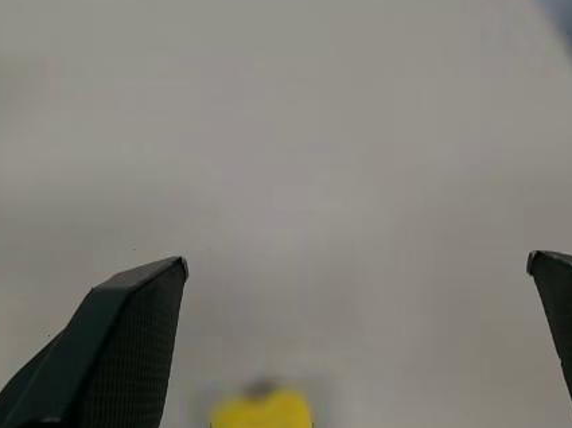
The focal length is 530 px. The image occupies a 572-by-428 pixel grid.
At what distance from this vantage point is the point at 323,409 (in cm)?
18.9

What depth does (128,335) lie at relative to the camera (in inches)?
2.95

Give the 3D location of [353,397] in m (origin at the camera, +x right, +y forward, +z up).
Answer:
(0.025, 0.192, -0.067)

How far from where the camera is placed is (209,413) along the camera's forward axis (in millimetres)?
186

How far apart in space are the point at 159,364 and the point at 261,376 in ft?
0.368

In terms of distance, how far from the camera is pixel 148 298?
0.084m

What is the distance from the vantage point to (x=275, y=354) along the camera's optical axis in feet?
0.654

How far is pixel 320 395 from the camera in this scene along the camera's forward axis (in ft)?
0.630

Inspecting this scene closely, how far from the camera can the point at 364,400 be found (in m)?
0.191

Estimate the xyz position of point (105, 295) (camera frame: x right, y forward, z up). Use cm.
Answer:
(-2.6, 7.8, -1.2)

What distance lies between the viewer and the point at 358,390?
0.193 m

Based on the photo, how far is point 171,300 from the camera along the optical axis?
0.321 feet

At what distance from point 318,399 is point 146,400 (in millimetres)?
122

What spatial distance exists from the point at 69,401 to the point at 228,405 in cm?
13.0

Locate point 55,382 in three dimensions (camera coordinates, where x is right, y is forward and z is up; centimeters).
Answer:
(-2.7, 6.3, -2.0)
